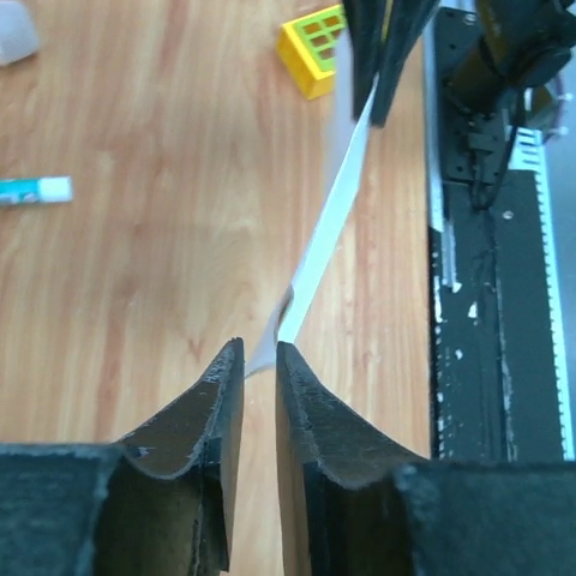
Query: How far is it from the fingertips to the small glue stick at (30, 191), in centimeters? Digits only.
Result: 32.6
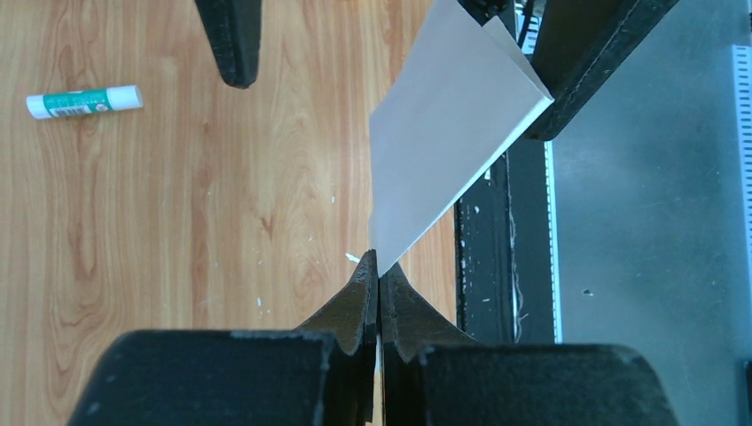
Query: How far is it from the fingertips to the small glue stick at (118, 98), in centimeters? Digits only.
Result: 32.1
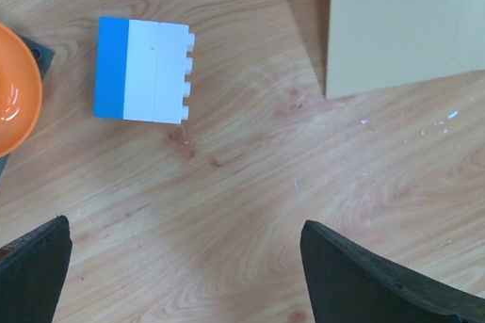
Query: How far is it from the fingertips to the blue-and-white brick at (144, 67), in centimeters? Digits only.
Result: 14.9
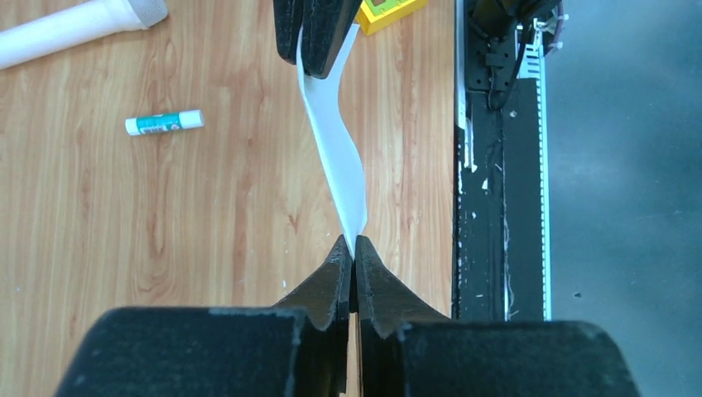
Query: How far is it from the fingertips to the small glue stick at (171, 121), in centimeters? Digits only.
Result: 35.2
